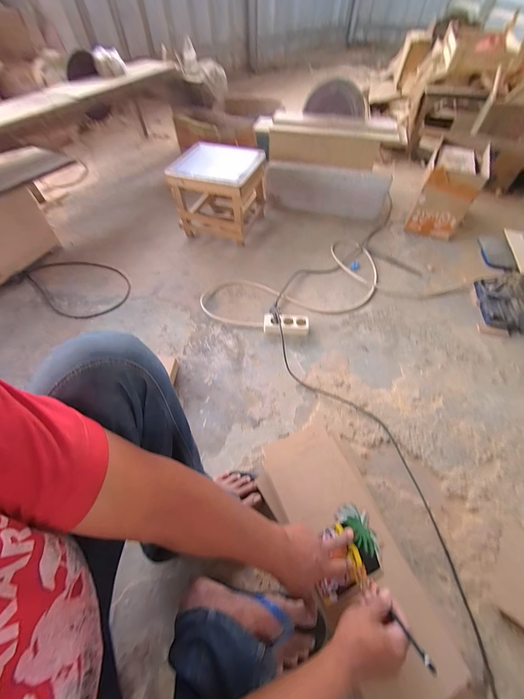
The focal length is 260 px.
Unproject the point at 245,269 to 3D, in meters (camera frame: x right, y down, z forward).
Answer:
(-0.072, -0.341, 1.092)

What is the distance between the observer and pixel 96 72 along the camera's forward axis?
126.5cm

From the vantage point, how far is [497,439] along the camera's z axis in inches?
27.55

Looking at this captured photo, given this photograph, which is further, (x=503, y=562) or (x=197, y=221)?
(x=197, y=221)

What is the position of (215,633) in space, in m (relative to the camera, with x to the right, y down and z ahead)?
(-0.074, 0.450, 0.407)

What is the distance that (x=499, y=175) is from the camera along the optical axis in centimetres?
138.0

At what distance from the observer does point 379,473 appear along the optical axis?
0.658m

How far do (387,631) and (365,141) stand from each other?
157.4cm

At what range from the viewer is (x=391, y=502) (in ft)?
2.030

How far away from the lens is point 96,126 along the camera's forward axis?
1995 mm

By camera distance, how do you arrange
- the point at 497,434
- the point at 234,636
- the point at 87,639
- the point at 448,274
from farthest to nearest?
1. the point at 448,274
2. the point at 497,434
3. the point at 234,636
4. the point at 87,639

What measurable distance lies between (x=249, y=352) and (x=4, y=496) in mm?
696

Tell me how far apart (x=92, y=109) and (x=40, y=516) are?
168.9 cm

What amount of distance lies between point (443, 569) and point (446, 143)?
158.9 centimetres

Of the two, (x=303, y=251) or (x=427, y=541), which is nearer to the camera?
(x=427, y=541)

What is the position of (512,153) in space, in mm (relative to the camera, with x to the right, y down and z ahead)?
(1275, -998, 1305)

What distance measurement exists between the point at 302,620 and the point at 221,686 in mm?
175

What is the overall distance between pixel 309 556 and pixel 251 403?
0.399 metres

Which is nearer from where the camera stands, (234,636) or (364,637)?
(364,637)

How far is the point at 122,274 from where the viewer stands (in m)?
1.081

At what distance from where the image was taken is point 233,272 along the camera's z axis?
107.2cm

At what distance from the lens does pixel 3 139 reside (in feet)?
3.306

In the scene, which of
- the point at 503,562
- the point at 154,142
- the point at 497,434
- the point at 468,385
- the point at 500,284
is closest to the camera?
the point at 503,562
